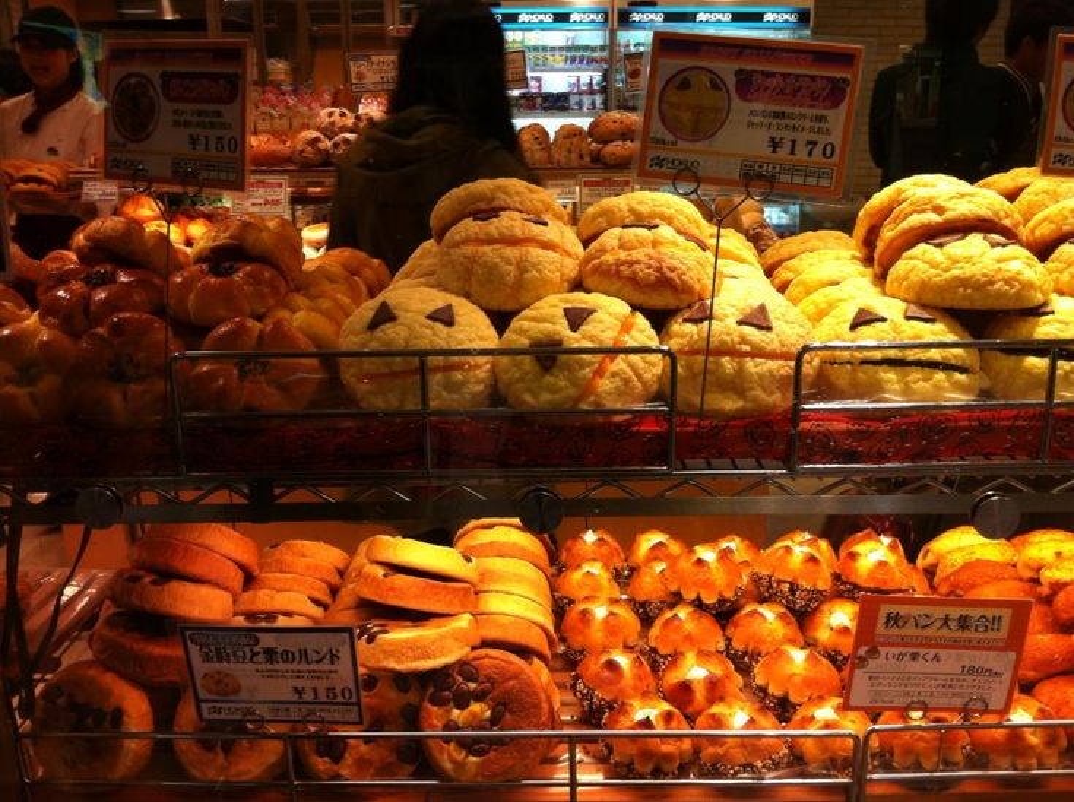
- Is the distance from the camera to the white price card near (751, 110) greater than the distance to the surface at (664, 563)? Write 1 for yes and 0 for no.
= 0
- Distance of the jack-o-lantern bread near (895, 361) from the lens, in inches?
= 37.8
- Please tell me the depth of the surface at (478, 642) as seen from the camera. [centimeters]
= 112.3
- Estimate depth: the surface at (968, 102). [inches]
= 48.9
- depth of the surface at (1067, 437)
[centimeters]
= 96.4
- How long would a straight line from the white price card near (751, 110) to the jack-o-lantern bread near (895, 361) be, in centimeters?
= 19.1
